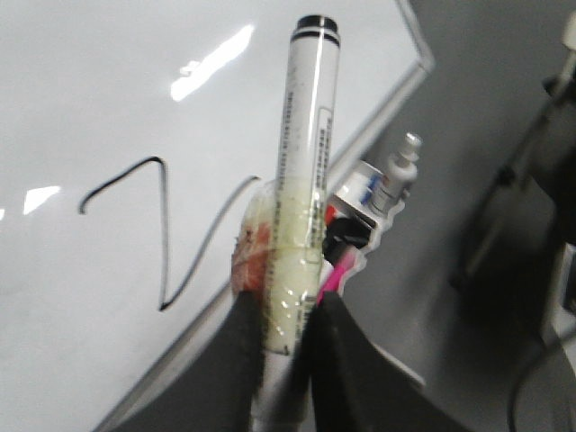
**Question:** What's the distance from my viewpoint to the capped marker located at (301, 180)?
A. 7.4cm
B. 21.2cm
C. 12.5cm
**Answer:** C

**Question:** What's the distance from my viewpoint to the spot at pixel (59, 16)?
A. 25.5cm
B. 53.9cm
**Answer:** A

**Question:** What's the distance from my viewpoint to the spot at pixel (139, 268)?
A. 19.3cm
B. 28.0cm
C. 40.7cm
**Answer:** B

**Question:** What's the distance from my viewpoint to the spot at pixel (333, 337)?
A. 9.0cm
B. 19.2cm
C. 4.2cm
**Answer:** A

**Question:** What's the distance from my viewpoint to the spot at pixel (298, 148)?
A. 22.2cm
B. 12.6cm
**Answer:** B

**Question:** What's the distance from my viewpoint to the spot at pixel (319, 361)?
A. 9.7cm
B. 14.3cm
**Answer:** A

